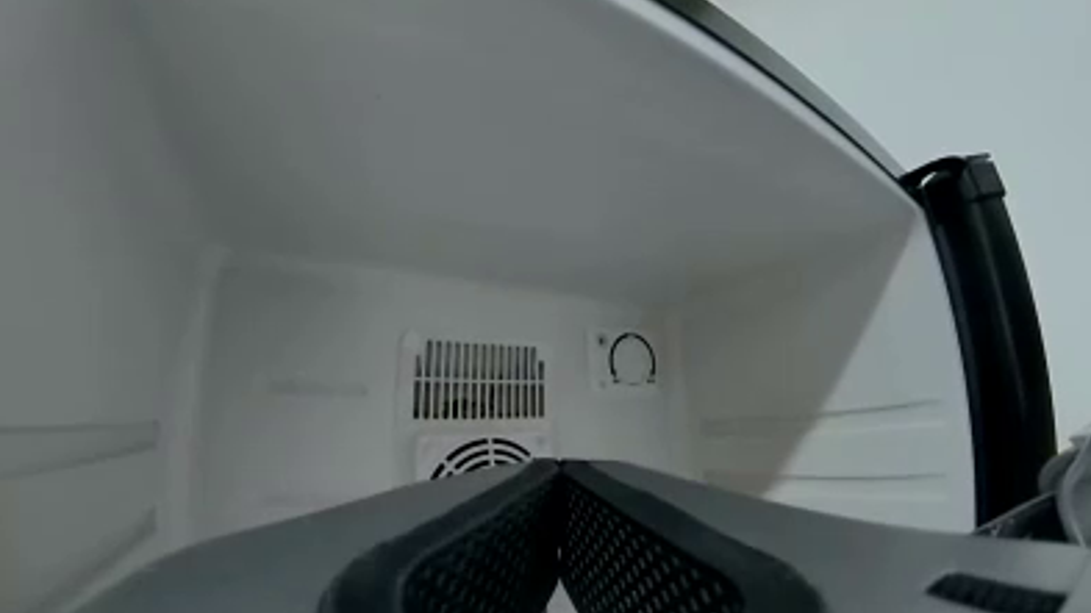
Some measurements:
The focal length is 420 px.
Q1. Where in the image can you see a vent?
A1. 478,375

